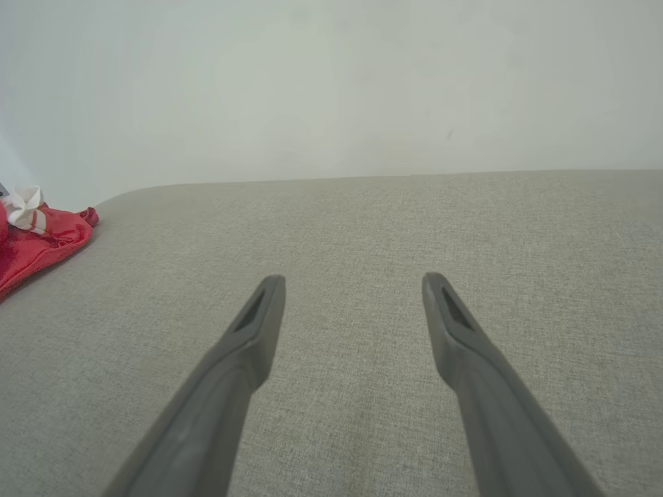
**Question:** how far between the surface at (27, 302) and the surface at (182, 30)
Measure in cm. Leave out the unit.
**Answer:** 48.5

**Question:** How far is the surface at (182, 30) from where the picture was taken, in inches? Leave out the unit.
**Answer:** 24.0

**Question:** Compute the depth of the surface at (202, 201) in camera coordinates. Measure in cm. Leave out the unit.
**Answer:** 47.8

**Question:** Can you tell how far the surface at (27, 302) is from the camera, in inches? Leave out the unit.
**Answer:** 14.6

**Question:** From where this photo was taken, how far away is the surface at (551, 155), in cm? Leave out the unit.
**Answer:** 47.7

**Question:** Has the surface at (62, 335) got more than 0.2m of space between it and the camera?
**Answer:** yep

